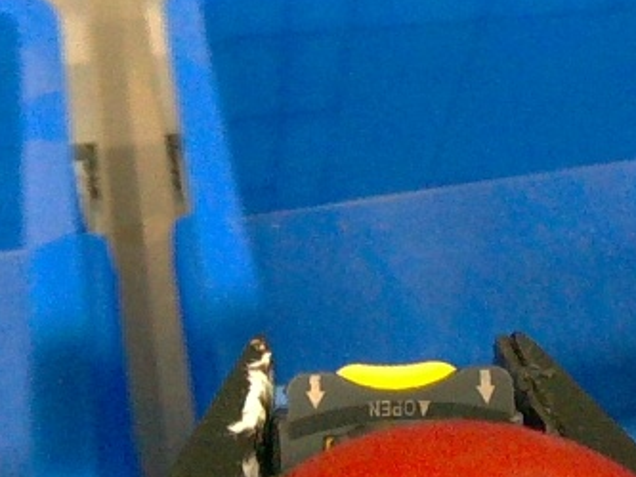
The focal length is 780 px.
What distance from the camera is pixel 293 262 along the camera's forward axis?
41.0 cm

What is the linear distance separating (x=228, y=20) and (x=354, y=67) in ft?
0.219

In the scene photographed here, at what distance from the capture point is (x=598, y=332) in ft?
1.362

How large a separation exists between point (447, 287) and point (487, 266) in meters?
0.028

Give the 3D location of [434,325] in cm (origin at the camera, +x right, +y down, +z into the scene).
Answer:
(6.0, 4.5, 40.4)

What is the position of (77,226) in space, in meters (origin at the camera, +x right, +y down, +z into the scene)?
(-0.070, -0.004, 0.227)

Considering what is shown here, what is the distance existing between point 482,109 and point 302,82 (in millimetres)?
107

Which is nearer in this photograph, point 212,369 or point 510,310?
point 212,369

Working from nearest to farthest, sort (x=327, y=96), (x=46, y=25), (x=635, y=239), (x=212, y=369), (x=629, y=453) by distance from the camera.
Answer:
(x=629, y=453), (x=212, y=369), (x=46, y=25), (x=327, y=96), (x=635, y=239)

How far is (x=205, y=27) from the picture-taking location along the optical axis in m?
0.305

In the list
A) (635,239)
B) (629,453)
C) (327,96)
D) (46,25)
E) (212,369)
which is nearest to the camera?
(629,453)

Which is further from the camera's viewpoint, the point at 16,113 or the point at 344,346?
the point at 344,346

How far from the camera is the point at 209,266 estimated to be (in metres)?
0.220

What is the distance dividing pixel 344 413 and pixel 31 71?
8.19 inches

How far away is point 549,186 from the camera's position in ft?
1.520

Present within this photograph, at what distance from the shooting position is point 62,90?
0.836 ft

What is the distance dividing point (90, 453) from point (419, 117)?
25.4 cm

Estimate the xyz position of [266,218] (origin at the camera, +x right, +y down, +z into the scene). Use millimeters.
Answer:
(-28, -11, 420)

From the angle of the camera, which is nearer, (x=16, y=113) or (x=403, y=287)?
(x=16, y=113)

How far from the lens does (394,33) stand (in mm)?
337

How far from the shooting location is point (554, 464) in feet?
0.234

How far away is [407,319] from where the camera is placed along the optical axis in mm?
403
